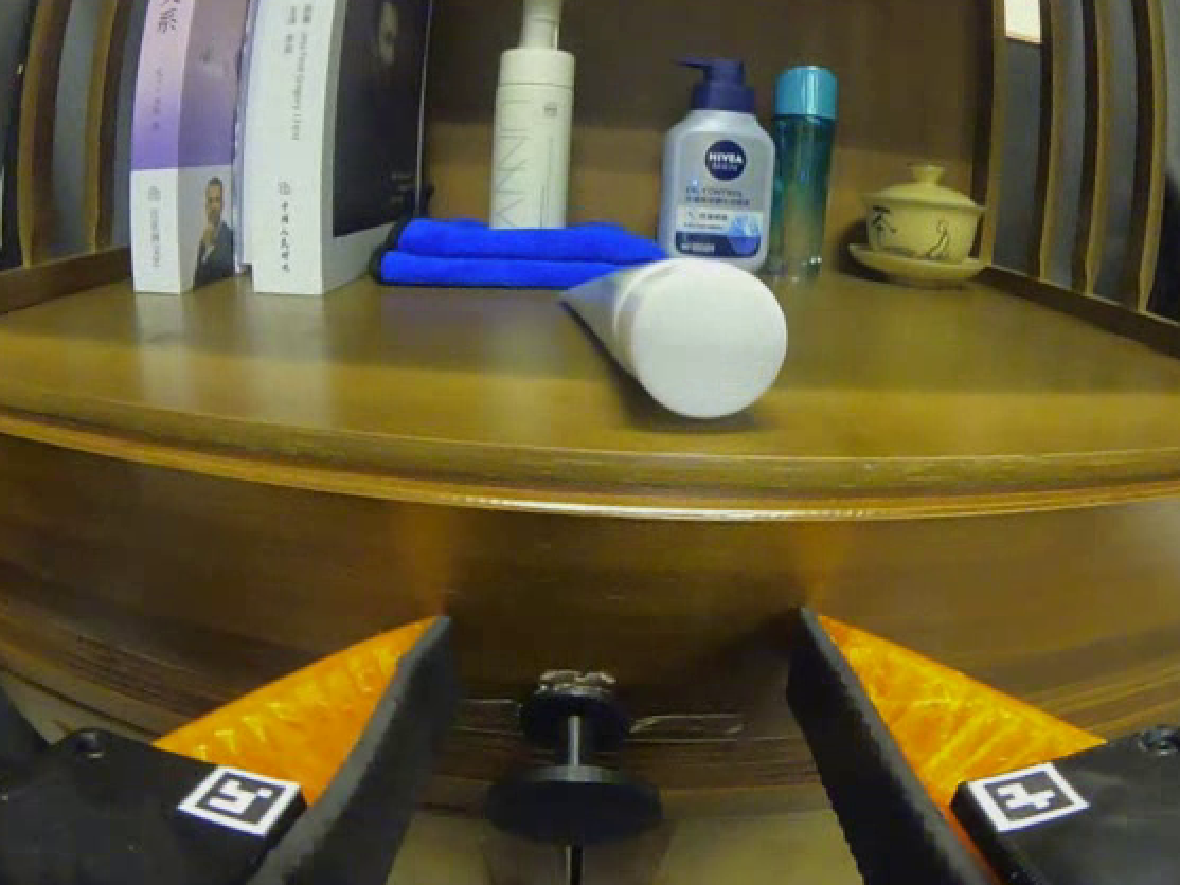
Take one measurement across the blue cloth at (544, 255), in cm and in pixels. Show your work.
Physical size ≈ 12.9 cm
Edges: (387, 251), (660, 258)
Size in the image = √((660 - 387)² + (258 - 251)²) = 273 px
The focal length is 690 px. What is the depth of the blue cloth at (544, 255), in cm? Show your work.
Distance = focal length · physical size / size in the image = 690 · 12.9 / 273 = 32.6 cm
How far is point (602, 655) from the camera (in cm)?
14.1
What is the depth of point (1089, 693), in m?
0.15
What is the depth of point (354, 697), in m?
0.10
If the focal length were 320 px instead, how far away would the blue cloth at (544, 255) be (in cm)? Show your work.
Distance = focal length · physical size / size in the image = 320 · 12.9 / 273 = 15.1 cm
